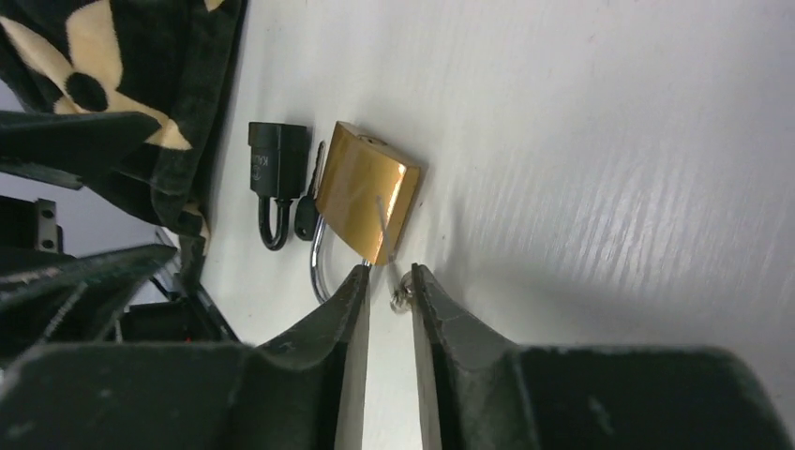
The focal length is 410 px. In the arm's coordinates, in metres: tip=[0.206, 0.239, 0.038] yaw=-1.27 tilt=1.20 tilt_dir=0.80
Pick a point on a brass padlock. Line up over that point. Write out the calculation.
Brass padlock: pixel (368, 172)
Spot straight below the gripper: (417, 271)
Gap right in the image ≈ -0.032 m
Gap up in the image ≈ 0.045 m
Image right, in the arm's axes = (cos(yaw), sin(yaw)) = (cos(-1.27), sin(-1.27)) = (0.296, -0.955)
Image up, in the arm's axes = (-sin(yaw), cos(yaw)) = (0.955, 0.296)
Move = gap right × image right + gap up × image up = -0.032 × (0.296, -0.955) + 0.045 × (0.955, 0.296) = (0.034, 0.044) m
Target = tip + move = (0.206, 0.239) + (0.034, 0.044) = (0.240, 0.283) m
Distance to move = √(0.034² + 0.044²) = 0.056 m
Lined up already (within 0.02 m)? 0.056 ≥ 0.02, so no
